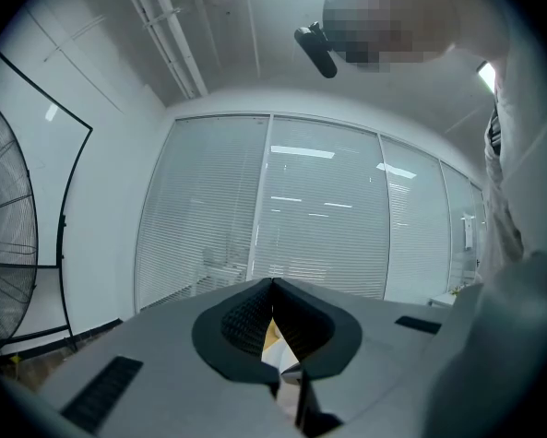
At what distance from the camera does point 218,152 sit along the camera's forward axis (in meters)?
1.186

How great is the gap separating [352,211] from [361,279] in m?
0.585

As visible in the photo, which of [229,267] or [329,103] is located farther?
[329,103]

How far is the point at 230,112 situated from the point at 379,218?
1856mm

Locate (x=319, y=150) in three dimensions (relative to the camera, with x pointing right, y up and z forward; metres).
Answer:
(0.436, 0.639, 1.189)

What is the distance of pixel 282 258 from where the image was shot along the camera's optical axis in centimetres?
104.2

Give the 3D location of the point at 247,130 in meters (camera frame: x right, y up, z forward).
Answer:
(-0.257, 0.886, 1.227)

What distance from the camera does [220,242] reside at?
1054 millimetres

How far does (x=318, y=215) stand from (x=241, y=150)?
2.966 ft

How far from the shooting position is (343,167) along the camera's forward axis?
1167 millimetres

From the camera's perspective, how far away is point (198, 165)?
1.165 metres

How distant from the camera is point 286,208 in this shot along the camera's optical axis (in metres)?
1.101

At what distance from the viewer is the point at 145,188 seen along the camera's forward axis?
1112 mm

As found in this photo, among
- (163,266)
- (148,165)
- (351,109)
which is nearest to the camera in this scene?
(163,266)

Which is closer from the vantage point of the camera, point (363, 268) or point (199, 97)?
point (363, 268)

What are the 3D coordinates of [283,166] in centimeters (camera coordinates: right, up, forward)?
(8.9, 45.7, 115.7)

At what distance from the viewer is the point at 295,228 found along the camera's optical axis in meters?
1.079

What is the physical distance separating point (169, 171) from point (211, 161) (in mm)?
481

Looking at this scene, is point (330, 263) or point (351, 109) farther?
point (351, 109)

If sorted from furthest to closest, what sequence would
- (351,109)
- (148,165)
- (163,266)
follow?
1. (351,109)
2. (148,165)
3. (163,266)

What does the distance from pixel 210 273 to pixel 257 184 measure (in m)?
0.816

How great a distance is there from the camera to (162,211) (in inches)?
43.04

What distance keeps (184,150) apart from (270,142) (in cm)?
89.2
